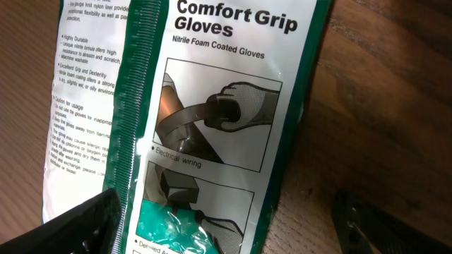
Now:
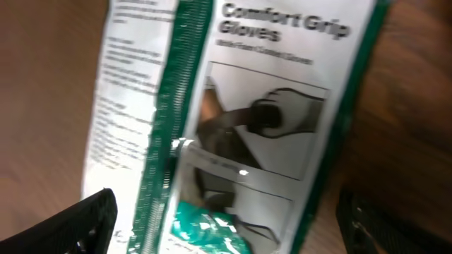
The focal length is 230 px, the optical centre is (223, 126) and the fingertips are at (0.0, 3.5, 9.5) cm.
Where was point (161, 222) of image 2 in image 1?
[126, 224]
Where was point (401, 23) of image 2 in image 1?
[344, 17]
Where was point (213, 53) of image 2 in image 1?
[170, 49]
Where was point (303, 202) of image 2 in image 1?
[264, 194]
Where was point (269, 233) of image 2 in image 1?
[233, 226]
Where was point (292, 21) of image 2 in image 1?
[243, 16]
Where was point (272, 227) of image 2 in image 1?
[235, 220]
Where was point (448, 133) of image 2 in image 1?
[390, 120]
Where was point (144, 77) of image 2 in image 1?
[101, 76]
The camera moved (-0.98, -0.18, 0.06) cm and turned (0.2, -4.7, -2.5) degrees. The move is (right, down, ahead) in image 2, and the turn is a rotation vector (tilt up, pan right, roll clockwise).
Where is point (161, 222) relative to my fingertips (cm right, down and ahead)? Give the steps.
Match in image 1: (126, 224)
Lens distortion: small
With the camera's turn undone = (126, 224) rotated by (-0.2, 4.7, 2.5) degrees = (143, 218)
Disparity in x = 143 − 161 = -18 px
Pixels from centre = 143 − 223 = -80 px
Depth = (focal length × move right − pixels from centre × move ahead) / disparity = (230 × (-0.98) − (-80) × 0.06) / (-18) = (-225.4 − (-4.8)) / (-18) = -220.6 / (-18) = 12.3 cm
Right of the camera = (x − centre x) × depth / focal length = (161 − 223) × 12.3 / 230 = -3.3 cm
Down from the camera = (y − centre y) × depth / focal length = (222 − 126) × 12.3 / 230 = 5.1 cm
Offset = (right, down, depth) − fingertips = (-3.3, 5.1, 12.3) − (0.0, 3.5, 9.5) = (-3.3, 1.6, 2.8) cm
Would closing now pinch that exact spot? no
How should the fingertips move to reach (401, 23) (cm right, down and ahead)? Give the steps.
Match in image 1: (344, 17)
Lens distortion: small
With the camera's turn undone = (344, 17) rotated by (-0.2, 4.7, 2.5) degrees = (374, 19)
Disparity in x = 374 − 401 = -27 px
Pixels from centre = 374 − 223 = 151 px
Depth = (focal length × move right − pixels from centre × move ahead) / disparity = (230 × (-0.98) − 151 × 0.06) / (-27) = (-225.4 − 9.06) / (-27) = -234.46 / (-27) = 8.7 cm
Right of the camera = (x − centre x) × depth / focal length = (401 − 223) × 8.7 / 230 = 6.7 cm
Down from the camera = (y − centre y) × depth / focal length = (23 − 126) × 8.7 / 230 = -3.9 cm
Offset = (right, down, depth) − fingertips = (6.7, -3.9, 8.7) − (0.0, 3.5, 9.5) = (6.7, -7.4, -0.8) cm
Would closing now pinch that exact spot? no
